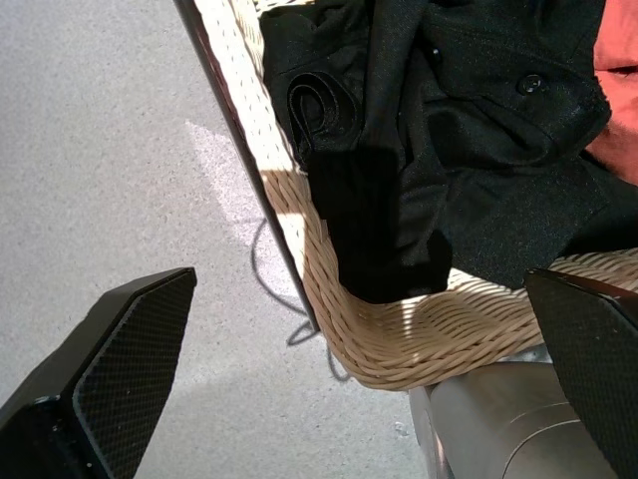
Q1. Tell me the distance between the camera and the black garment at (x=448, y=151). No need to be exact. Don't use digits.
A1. two hundred eight millimetres

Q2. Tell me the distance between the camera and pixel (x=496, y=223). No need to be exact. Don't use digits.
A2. two hundred thirty millimetres

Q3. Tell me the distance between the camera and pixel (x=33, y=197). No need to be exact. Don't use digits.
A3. six hundred sixty-five millimetres

